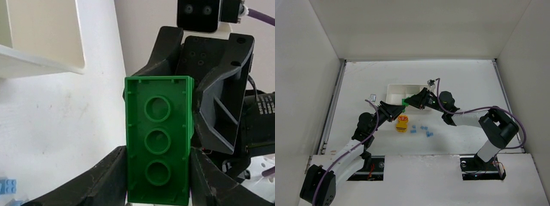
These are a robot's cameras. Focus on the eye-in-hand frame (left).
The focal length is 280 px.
- The green lego located at (159,141) nearer to the lens than the tray located at (43,10)? Return a boolean.
- True
- Depth check: which is nearer the camera, the spot at pixel (179,22) or the spot at pixel (201,119)?
- The spot at pixel (201,119)
- How far is the green lego located at (159,141) from the spot at pixel (82,169)?
- Around 37.2 cm
- From this vantage point, how far off is the spot at pixel (22,17)?
- Around 35.8 cm
- What's the range from the camera to the spot at pixel (236,16)?
- Around 26.5 cm
- For this image, is the spot at pixel (82,169) less than 70 cm away from the camera? Return a boolean.
- True
